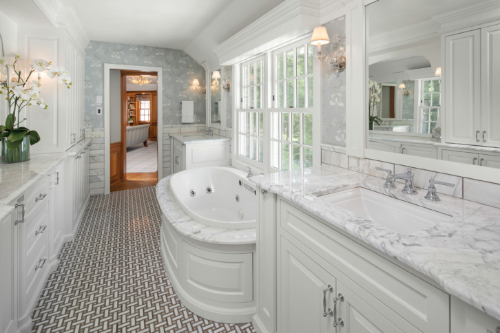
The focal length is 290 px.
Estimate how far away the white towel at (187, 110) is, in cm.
507.8
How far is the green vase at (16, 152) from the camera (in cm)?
219.7
